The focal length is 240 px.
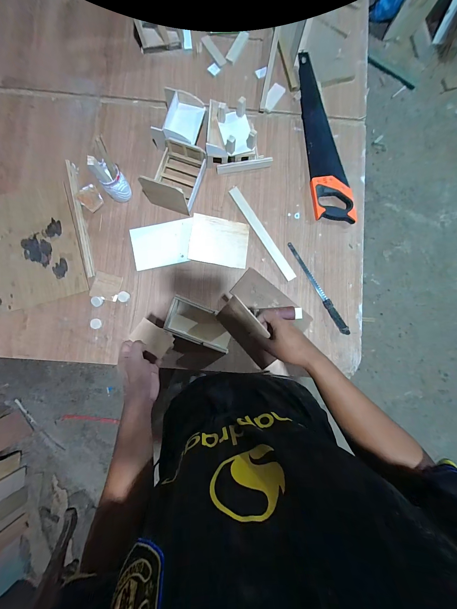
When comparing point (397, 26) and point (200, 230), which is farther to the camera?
point (397, 26)

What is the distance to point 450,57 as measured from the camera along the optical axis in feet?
4.88

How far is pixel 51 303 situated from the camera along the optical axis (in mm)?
652

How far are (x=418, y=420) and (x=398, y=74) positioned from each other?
2144mm

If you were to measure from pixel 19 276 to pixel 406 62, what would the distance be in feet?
7.91

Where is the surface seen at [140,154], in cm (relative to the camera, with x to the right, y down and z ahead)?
(-26.2, -44.7, 70.3)

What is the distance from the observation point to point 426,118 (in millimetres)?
1489

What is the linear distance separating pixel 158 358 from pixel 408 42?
2.39m

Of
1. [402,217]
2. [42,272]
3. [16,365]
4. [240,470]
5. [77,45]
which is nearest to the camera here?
[240,470]

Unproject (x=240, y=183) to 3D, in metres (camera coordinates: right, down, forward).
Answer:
(0.035, -0.362, 0.704)

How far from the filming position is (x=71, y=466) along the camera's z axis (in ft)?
4.09

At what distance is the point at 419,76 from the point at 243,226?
188.6 cm

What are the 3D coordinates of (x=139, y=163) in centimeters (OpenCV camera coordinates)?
(-26.4, -41.9, 70.2)

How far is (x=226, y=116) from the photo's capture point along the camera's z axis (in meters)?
0.65

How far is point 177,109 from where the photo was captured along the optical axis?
25.35 inches

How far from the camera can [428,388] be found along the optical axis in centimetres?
138.5

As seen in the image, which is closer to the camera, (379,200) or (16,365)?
(16,365)

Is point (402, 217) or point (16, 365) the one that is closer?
point (16, 365)

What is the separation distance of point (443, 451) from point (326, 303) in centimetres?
147.6

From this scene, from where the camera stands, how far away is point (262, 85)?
71.6 cm

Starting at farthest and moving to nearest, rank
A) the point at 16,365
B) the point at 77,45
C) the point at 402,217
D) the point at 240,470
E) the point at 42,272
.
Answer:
the point at 402,217, the point at 16,365, the point at 77,45, the point at 42,272, the point at 240,470

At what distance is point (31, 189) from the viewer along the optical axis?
680 mm

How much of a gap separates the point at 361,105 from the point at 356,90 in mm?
48
